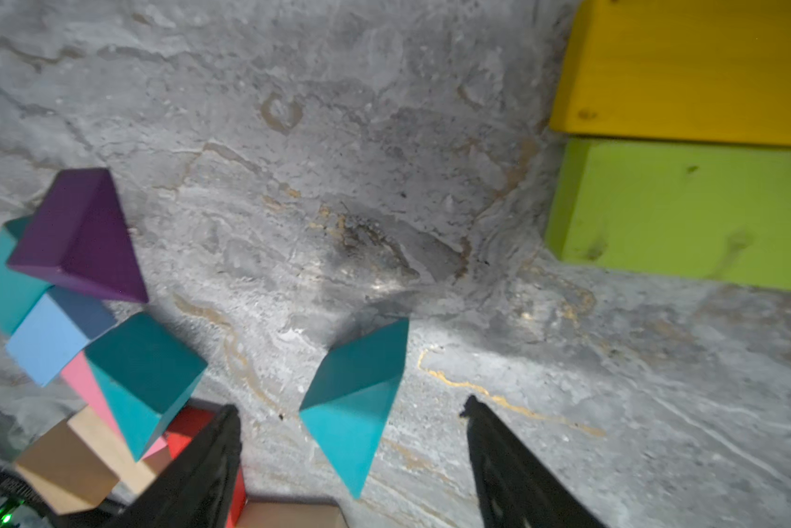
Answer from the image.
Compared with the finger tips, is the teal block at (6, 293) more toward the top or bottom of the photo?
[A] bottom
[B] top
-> B
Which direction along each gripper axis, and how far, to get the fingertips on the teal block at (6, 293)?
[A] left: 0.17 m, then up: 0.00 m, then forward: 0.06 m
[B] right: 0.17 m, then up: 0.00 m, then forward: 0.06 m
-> A
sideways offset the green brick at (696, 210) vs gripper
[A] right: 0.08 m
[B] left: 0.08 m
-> A
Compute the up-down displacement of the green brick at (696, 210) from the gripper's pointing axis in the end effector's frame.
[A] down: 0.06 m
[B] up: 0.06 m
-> B
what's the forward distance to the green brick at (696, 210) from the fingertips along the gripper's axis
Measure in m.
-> 0.01 m
